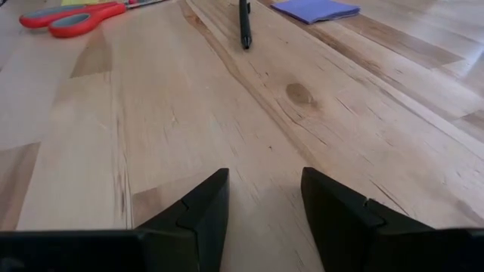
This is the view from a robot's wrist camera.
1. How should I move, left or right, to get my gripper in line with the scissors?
It's left for the scissors.
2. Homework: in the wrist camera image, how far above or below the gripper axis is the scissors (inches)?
3.2 inches up in the wrist view.
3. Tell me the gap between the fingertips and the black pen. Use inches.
That's about 6.3 inches.
